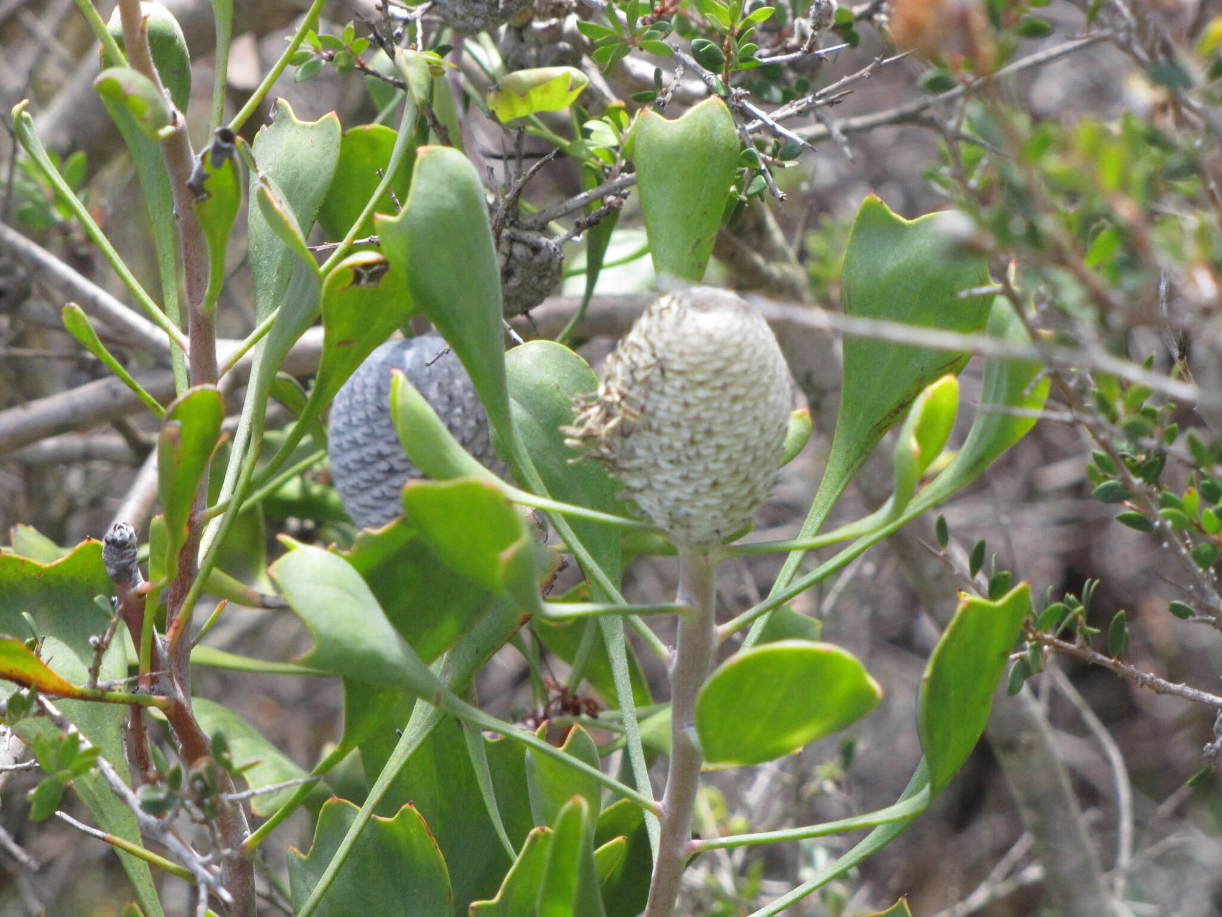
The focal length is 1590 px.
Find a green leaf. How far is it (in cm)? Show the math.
Pixel: (904, 371)
Opposite edges: (750, 642), (937, 213)
Span in the image = sqrt((937 - 750)**2 + (642 - 213)**2) = 468 px
Physical span ~ 6.4 cm
Distance from the camera = focal length * physical span / span in the image = 1590 * 6.4 / 468 = 21.7 cm
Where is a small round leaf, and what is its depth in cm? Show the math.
Pixel: (781, 701)
Opposite edges: (696, 728), (869, 674)
Span in the image = sqrt((869 - 696)**2 + (728 - 674)**2) = 181 px
Physical span ~ 2.0 cm
Distance from the camera = focal length * physical span / span in the image = 1590 * 2.0 / 181 = 17.6 cm
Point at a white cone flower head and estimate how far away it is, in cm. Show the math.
Pixel: (692, 415)
Opposite edges: (679, 539), (701, 288)
Span in the image = sqrt((701 - 679)**2 + (539 - 288)**2) = 252 px
Physical span ~ 3.1 cm
Distance from the camera = focal length * physical span / span in the image = 1590 * 3.1 / 252 = 19.6 cm
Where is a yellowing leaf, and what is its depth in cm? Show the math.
Pixel: (537, 92)
Opposite edges: (488, 104), (589, 79)
Span in the image = sqrt((589 - 488)**2 + (104 - 79)**2) = 104 px
Physical span ~ 1.5 cm
Distance from the camera = focal length * physical span / span in the image = 1590 * 1.5 / 104 = 22.9 cm
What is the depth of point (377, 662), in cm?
18.6
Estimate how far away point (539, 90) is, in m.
0.234
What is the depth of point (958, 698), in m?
0.192
